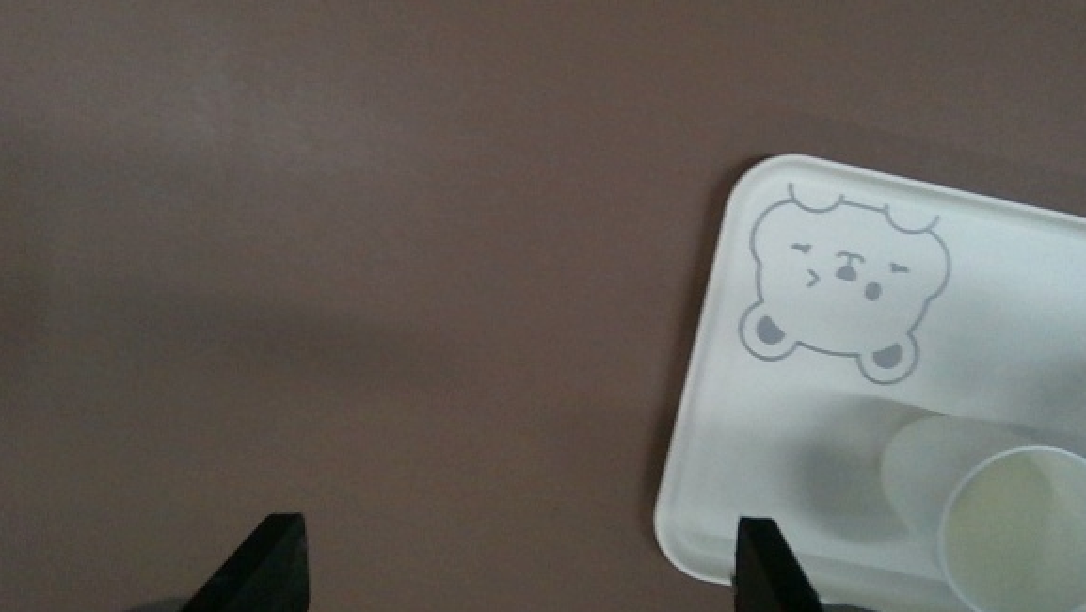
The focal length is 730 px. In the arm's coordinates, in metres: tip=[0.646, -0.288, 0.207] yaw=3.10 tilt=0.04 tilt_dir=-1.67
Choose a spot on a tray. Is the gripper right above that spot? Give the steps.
Tray: pixel (1009, 313)
Going straight down, the gripper lands at: (547, 378)
Offset right in the picture ≈ 0.238 m
Offset up in the picture ≈ 0.029 m
Picture right, in the arm's axes = (cos(yaw), sin(yaw)) = (cos(3.10), sin(3.10)) = (-0.999, 0.042)
Picture up, in the arm's axes = (-sin(yaw), cos(yaw)) = (-0.042, -0.999)
Move = offset right * picture right + offset up * picture up = 0.238 * (-0.999, 0.042) + 0.029 * (-0.042, -0.999) = (-0.239, -0.019) m
Goal = tip + move = (0.646, -0.288) + (-0.239, -0.019) = (0.407, -0.307) m
Length of the move = sqrt((-0.239)^2 + (-0.019)^2) = 0.240 m
Lined up (within 0.02 m)? 0.240 >= 0.02, so no
